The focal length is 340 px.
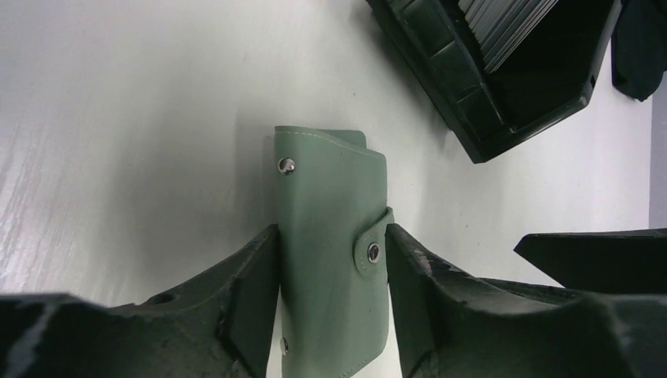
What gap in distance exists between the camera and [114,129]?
12.3 centimetres

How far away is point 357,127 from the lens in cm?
18.9

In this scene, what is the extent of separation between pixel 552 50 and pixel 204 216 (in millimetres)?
243

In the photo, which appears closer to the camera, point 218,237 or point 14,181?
point 14,181

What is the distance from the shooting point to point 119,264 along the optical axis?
122 mm

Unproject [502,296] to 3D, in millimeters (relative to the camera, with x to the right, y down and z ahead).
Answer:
(35, 23, 73)

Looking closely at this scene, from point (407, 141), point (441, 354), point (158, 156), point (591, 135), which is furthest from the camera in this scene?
point (591, 135)

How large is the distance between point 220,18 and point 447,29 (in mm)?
109

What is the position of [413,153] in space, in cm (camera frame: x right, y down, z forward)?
(4.7, -2.3, 21.5)

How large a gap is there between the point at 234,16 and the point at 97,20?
52mm

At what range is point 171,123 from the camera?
13.4cm

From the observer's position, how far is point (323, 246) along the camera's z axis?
137 millimetres

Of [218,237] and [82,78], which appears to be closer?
[82,78]

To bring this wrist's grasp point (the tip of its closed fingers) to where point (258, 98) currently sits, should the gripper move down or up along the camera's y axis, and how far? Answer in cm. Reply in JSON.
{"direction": "up", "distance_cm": 6.1}

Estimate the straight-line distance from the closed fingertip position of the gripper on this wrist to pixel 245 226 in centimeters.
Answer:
3.9

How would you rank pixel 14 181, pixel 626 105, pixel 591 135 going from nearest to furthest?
1. pixel 14 181
2. pixel 591 135
3. pixel 626 105

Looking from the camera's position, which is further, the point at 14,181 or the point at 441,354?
the point at 14,181

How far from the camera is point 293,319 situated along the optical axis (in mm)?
130

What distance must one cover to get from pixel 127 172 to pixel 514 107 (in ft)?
0.696

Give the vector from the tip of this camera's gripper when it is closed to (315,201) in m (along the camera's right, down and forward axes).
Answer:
(-0.007, -0.014, -0.015)

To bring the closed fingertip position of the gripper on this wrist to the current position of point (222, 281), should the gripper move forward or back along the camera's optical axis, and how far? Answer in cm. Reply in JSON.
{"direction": "back", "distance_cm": 6.4}

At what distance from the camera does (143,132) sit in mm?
128

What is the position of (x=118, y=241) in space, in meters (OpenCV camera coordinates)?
(-0.080, 0.019, 0.122)

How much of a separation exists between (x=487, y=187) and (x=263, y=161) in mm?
184

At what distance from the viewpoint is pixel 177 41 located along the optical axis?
136 millimetres

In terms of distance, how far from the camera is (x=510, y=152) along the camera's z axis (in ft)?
0.936

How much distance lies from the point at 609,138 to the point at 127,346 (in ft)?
1.787
